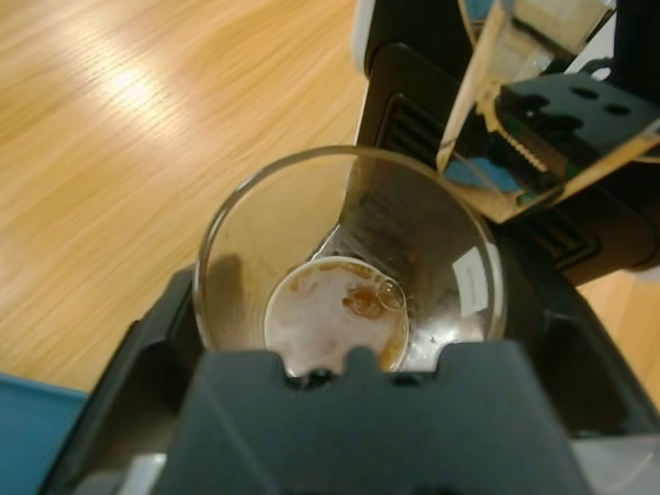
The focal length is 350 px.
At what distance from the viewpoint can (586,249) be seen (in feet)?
0.293

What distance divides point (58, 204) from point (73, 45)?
0.381 feet

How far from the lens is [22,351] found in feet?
0.533

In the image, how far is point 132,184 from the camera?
203 mm

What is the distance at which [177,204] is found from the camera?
201 millimetres

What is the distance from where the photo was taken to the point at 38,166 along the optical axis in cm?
20.1

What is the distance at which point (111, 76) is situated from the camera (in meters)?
0.231

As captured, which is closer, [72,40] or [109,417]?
[109,417]

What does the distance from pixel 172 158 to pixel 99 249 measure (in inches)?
2.54

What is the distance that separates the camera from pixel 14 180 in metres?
0.196

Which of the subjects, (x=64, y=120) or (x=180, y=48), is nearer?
(x=64, y=120)

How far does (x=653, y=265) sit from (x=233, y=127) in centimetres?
21.5

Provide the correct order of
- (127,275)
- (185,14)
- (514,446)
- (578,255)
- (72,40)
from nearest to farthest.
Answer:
(514,446) → (578,255) → (127,275) → (72,40) → (185,14)

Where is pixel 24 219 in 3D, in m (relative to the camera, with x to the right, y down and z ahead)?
(-0.157, -0.014, 0.188)

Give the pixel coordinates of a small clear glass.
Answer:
(348,268)

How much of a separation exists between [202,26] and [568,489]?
1.004ft

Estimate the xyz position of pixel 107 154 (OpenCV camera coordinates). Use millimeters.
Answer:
(-125, -52, 209)

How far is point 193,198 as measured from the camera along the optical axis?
0.669 feet
